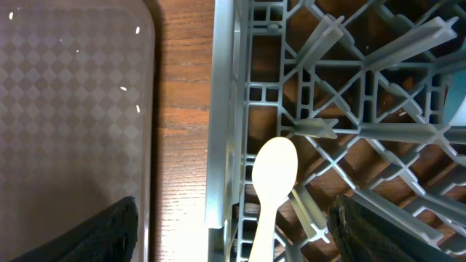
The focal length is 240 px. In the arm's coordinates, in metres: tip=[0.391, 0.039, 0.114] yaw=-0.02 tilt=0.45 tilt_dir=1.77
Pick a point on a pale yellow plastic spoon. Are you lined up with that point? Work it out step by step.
Pale yellow plastic spoon: pixel (275, 163)
Where the gripper would land: (241, 180)
Gap right in the image ≈ 0.025 m
Gap up in the image ≈ 0.011 m
Image right, in the arm's axes = (cos(yaw), sin(yaw)) = (cos(-0.02), sin(-0.02)) = (1.000, -0.020)
Image up, in the arm's axes = (-sin(yaw), cos(yaw)) = (0.020, 1.000)
Move = gap right · image right + gap up · image up = 0.025 · (1.000, -0.020) + 0.011 · (0.020, 1.000) = (0.025, 0.010) m
Goal = tip + move = (0.391, 0.039) + (0.025, 0.010) = (0.416, 0.049) m
Length of the move = √(0.025² + 0.010²) = 0.027 m
Lined up (within 0.02 m)? 0.027 ≥ 0.02, so no
